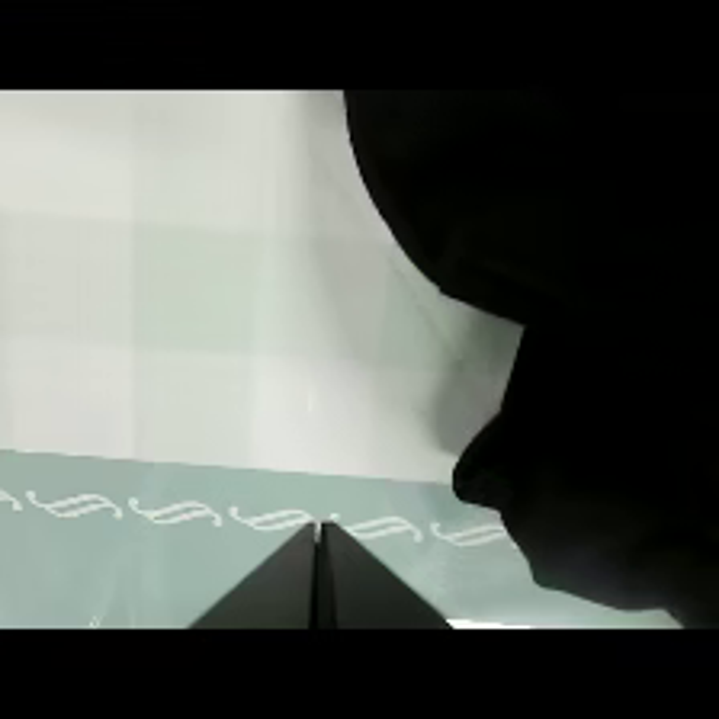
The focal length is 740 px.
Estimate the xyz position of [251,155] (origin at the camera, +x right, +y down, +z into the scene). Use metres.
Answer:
(-0.018, -0.075, 0.226)

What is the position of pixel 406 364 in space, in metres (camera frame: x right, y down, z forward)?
(0.032, -0.012, 0.252)

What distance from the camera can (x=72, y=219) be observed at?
0.764 ft

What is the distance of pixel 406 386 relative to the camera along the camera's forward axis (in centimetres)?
25.5

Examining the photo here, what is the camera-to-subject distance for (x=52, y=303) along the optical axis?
0.243 meters

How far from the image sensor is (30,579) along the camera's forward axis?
285 millimetres

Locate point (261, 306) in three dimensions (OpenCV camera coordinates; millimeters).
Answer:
(-17, -31, 244)

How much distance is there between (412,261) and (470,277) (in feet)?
0.074

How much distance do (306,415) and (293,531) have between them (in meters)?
0.048

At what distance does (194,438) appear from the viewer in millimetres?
262

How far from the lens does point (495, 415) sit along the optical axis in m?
0.259

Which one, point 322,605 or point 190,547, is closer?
point 322,605

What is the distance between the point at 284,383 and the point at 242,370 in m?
0.015

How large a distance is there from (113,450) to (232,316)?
67 mm

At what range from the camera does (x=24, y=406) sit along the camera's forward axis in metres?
0.258

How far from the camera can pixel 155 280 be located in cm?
24.1

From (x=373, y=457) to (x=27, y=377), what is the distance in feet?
0.408

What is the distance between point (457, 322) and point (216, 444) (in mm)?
94

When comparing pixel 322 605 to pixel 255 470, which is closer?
pixel 322 605

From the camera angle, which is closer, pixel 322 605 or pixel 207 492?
pixel 322 605

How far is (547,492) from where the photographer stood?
23.3 centimetres
